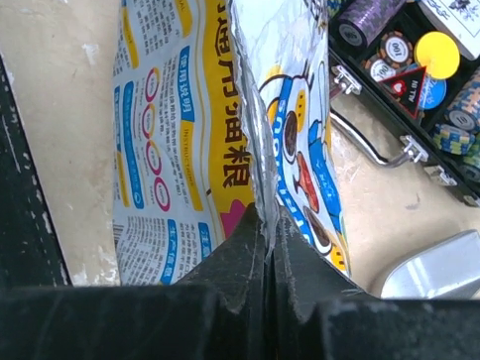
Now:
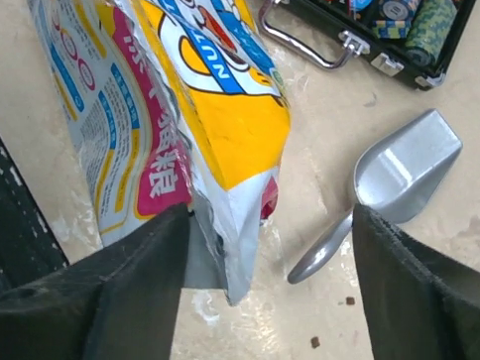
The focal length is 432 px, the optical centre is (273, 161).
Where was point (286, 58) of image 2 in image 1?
[340, 144]
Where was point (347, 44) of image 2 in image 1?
[407, 149]
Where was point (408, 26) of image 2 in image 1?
[471, 141]
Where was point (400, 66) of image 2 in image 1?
[453, 182]
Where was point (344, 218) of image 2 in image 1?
hidden
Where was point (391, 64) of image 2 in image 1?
[444, 179]
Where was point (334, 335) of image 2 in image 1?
out of view
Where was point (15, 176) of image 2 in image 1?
[46, 222]
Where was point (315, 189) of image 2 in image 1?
hidden
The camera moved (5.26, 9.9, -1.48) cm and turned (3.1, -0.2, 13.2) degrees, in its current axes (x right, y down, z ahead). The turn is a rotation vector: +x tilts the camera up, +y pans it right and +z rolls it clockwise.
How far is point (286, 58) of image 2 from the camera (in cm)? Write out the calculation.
Same point in image 1: (340, 144)
Lens distortion: small
With the camera's turn undone = (340, 144) rotated by (-3.1, 0.2, -13.2) degrees = (338, 152)
Disparity in y = 152 - 58 = 94 px
Pixels from centre = 152 - 161 = -9 px
Depth = (focal length × move down - pixels from centre × move ahead) / disparity = (432 × 9.9 - (-9) × (-1.48)) / 94 = (4276.8 - 13.32) / 94 = 4263.48 / 94 = 45.4 cm
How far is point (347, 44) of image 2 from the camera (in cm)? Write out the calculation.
Same point in image 1: (407, 149)
Lens distortion: small
With the camera's turn undone = (407, 149) rotated by (-3.1, 0.2, -13.2) degrees = (405, 142)
Disparity in y = 142 - 44 = 98 px
Pixels from centre = 142 - 161 = -19 px
Depth = (focal length × move down - pixels from centre × move ahead) / disparity = (432 × 9.9 - (-19) × (-1.48)) / 98 = (4276.8 - 28.12) / 98 = 4248.68 / 98 = 43.4 cm
